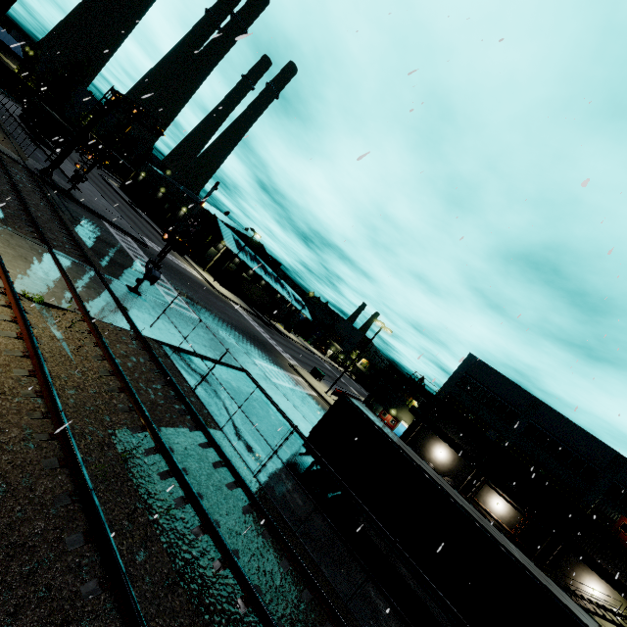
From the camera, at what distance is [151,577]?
522 cm

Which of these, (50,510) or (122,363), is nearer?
(50,510)

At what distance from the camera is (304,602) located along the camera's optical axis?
7.14 metres

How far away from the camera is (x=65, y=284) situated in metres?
11.8

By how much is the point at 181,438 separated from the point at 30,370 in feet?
13.0

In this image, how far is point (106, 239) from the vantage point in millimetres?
23203

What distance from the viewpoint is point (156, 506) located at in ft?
21.4

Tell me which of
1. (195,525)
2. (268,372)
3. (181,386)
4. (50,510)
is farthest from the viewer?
(268,372)

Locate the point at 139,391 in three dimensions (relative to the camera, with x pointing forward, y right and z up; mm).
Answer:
(9422, -5226, -2341)

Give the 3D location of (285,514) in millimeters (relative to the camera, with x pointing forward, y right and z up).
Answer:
(9805, -873, -6296)

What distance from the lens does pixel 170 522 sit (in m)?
6.45

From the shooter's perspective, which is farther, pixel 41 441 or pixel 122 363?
pixel 122 363

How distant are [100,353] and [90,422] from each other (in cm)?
320

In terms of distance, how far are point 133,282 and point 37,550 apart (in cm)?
1718

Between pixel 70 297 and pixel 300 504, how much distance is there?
444 inches

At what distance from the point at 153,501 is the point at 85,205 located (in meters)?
29.0

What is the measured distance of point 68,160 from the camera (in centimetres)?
4403

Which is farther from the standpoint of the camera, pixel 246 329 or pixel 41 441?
pixel 246 329

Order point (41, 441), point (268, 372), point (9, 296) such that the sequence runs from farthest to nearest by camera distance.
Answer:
point (268, 372)
point (9, 296)
point (41, 441)

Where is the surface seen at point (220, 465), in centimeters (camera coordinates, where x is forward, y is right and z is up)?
(915, -270, -445)

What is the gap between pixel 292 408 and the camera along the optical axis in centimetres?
2008

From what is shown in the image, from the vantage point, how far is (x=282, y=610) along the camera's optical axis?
651 cm

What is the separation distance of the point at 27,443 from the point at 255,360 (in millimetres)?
19603
